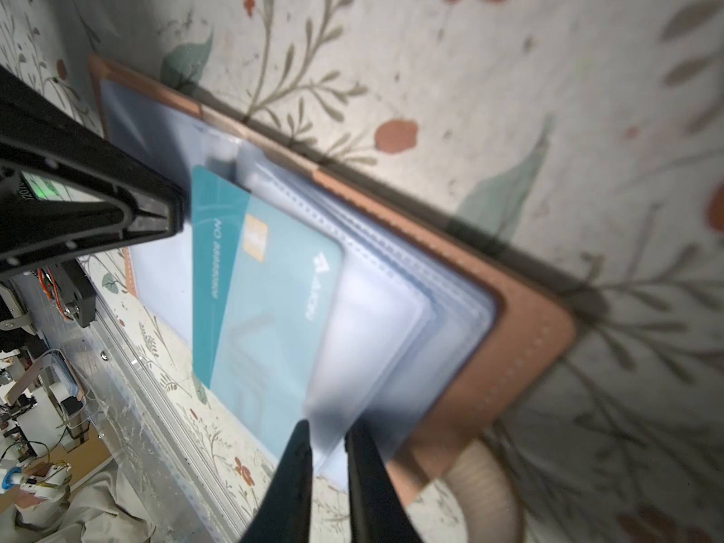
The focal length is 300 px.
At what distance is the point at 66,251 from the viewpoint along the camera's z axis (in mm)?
87

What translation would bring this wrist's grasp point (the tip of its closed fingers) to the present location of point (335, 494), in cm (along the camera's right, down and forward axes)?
(-0.1, 3.9, 3.4)

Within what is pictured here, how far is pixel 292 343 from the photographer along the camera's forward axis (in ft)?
0.28

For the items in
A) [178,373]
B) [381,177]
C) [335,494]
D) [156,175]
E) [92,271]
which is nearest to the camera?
[381,177]

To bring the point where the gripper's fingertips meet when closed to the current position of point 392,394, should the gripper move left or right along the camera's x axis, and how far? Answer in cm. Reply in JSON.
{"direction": "right", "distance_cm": 1.8}

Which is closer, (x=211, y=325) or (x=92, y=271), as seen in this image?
(x=211, y=325)

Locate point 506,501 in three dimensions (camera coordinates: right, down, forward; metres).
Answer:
(0.031, 0.047, 0.071)

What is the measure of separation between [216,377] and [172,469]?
0.830 ft

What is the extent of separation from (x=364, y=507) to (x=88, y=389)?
1.828 feet

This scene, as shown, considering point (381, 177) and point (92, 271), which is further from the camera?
point (92, 271)

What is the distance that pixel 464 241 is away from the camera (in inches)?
2.49

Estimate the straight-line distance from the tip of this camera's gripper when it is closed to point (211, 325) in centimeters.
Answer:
5.4

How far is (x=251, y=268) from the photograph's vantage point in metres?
0.09

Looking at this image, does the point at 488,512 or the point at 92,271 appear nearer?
the point at 488,512

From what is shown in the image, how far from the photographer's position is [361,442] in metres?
0.08

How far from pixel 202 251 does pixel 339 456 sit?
75 millimetres

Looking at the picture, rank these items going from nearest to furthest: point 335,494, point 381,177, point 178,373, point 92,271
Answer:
point 381,177 → point 335,494 → point 178,373 → point 92,271

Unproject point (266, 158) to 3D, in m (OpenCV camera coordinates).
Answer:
(-0.025, -0.027, 0.076)

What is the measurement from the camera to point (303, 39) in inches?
2.53

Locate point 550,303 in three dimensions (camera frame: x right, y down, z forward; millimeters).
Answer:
(32, 5, 56)

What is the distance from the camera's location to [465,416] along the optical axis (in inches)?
2.81

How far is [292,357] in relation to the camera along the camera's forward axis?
0.09 m

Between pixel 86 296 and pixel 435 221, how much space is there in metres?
0.28

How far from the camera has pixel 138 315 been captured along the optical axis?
0.19m

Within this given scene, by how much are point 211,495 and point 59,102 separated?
10.96 inches

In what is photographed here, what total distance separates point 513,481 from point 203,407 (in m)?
0.17

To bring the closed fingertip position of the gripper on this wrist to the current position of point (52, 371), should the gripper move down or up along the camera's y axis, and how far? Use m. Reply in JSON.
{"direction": "down", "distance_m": 0.145}
